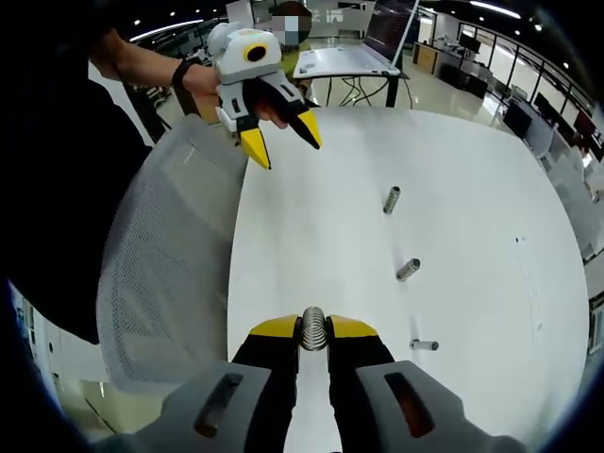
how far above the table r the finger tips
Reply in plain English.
The drop is 13.3cm.
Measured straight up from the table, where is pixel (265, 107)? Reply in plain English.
It's 16.2cm up.
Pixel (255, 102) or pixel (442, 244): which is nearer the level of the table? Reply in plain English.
It's pixel (442, 244).
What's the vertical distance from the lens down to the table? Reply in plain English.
The camera is at 27.3cm.
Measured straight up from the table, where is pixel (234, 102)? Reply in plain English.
It's 19.0cm up.
